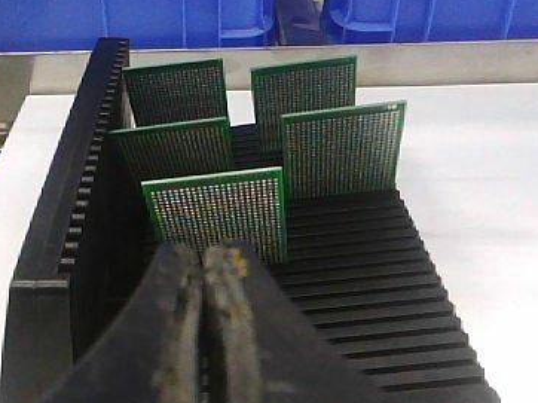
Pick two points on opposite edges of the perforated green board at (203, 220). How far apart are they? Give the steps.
True size ≈ 5.8 cm
Opposite edges: (153, 225), (284, 214)
Apparent size = √((284 − 153)² + (225 − 214)²) = 131 px
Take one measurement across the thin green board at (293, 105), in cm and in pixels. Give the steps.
True size ≈ 5.7 cm
Opposite edges: (254, 110), (354, 98)
Apparent size = √((354 − 254)² + (110 − 98)²) = 101 px
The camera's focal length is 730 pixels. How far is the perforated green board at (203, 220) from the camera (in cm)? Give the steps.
Distance from the camera = focal length × true size ÷ apparent size = 730 × 5.8 ÷ 131 = 32.3 cm
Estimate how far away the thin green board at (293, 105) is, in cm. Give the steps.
Distance from the camera = focal length × true size ÷ apparent size = 730 × 5.7 ÷ 101 = 41.2 cm
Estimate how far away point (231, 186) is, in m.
0.312
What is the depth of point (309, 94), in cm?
41.1
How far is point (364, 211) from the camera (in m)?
0.387
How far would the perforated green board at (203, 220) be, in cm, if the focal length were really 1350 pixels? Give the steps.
Distance from the camera = focal length × true size ÷ apparent size = 1350 × 5.8 ÷ 131 = 59.8 cm
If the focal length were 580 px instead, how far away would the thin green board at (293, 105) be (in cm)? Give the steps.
Distance from the camera = focal length × true size ÷ apparent size = 580 × 5.7 ÷ 101 = 32.7 cm
